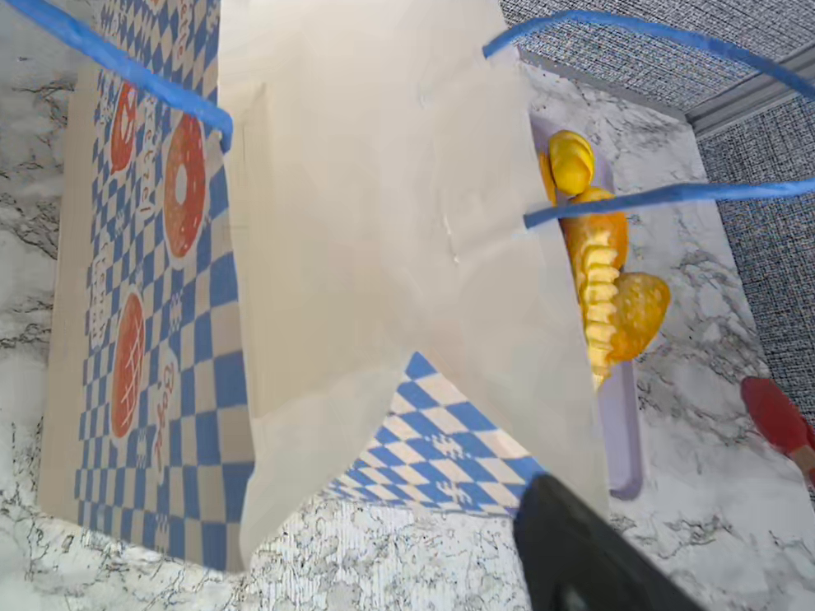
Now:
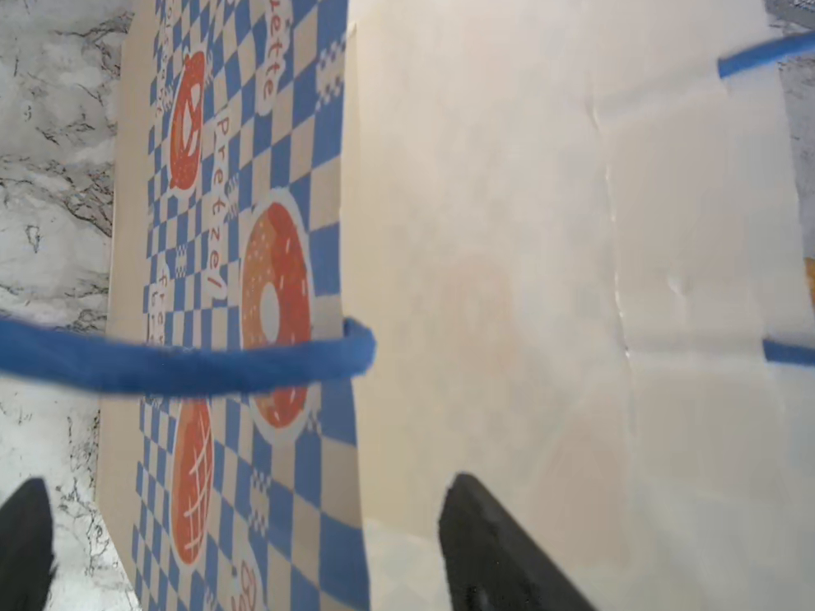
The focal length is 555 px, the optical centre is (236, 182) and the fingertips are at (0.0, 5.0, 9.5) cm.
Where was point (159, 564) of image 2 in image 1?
[99, 467]
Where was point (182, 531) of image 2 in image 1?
[119, 416]
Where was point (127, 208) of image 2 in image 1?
[71, 225]
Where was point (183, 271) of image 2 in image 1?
[122, 227]
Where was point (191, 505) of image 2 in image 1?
[126, 391]
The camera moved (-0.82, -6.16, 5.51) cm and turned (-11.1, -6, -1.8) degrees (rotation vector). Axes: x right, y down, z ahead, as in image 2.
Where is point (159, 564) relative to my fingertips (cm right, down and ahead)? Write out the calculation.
Match in image 1: (99, 467)
Lens distortion: small
With the camera's turn undone = (99, 467) rotated by (11.1, 6, 1.8) degrees = (161, 335)
Disparity in y = 335 - 564 = -229 px
Pixels from centre = 335 - 182 = 153 px
Depth = (focal length · move down - pixels from centre · move ahead) / disparity = (555 · (-6.16) - 153 · 5.51) / (-229) = (-3418.8 - 843.03) / (-229) = -4261.83 / (-229) = 18.6 cm
Right of the camera ≈ -2.6 cm
Down from the camera ≈ 12.0 cm
From the fingertips = (right, down, depth) - fingertips = (-2.6, 12.0, 18.6) - (0.0, 5.0, 9.5) = (-2.6, 7.0, 9.1) cm
Between the fingers? no
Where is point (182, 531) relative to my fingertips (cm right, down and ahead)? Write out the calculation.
Match in image 1: (119, 416)
Lens distortion: small
With the camera's turn undone = (119, 416) rotated by (11.1, 6, 1.8) degrees = (179, 292)
Disparity in y = 292 - 531 = -239 px
Pixels from centre = 292 - 182 = 110 px
Depth = (focal length · move down - pixels from centre · move ahead) / disparity = (555 · (-6.16) - 110 · 5.51) / (-239) = (-3418.8 - 606.1) / (-239) = -4024.9 / (-239) = 16.8 cm
Right of the camera ≈ -1.7 cm
Down from the camera ≈ 9.9 cm
From the fingertips = (right, down, depth) - fingertips = (-1.7, 9.9, 16.8) - (0.0, 5.0, 9.5) = (-1.7, 4.9, 7.3) cm
Between the fingers? no
